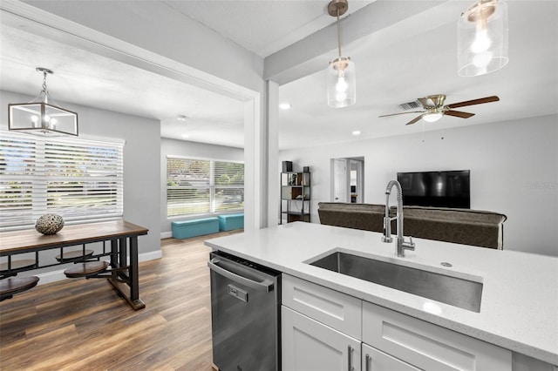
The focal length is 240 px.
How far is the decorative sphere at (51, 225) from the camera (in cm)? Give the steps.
Opposite edges: (35, 224), (64, 224)
Actual size ≈ 29.8 cm
Size in the image = 64 - 35 = 29 px
Depth = focal length * actual size / size in the image = 240 * 29.8 / 29 = 246.6 cm
